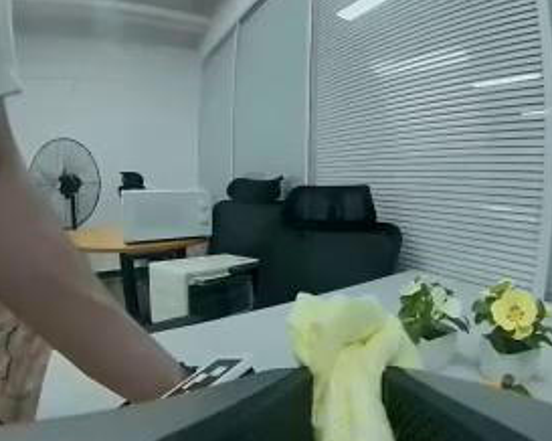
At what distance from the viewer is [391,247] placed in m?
0.948

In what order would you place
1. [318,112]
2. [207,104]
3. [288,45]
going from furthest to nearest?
[207,104], [288,45], [318,112]

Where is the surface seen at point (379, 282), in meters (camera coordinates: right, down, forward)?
(0.298, 0.184, 0.847)

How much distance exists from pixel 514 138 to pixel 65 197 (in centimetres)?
336.4

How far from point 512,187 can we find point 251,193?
1.262 meters

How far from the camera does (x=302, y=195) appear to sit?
1.144m

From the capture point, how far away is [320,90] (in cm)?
141.4

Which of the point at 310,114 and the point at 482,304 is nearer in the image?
the point at 482,304

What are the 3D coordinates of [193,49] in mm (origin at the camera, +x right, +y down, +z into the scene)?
(-996, -1905, 3227)

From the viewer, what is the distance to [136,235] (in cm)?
152.1

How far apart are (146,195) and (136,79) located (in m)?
2.196

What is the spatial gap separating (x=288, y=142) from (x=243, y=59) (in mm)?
1038

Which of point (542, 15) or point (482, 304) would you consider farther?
point (542, 15)

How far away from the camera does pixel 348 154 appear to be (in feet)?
4.138

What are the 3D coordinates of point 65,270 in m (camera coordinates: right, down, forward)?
(-0.158, 0.036, 0.214)

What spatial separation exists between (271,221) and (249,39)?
166.8 centimetres

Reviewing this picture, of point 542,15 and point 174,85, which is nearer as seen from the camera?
point 542,15

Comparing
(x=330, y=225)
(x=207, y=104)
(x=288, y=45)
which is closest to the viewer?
(x=330, y=225)

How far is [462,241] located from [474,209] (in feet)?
0.357

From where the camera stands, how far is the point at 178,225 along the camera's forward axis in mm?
1596

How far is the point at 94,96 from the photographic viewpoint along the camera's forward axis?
2.886m

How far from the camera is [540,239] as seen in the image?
58.7cm

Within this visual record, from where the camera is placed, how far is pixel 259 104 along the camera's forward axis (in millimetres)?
2012
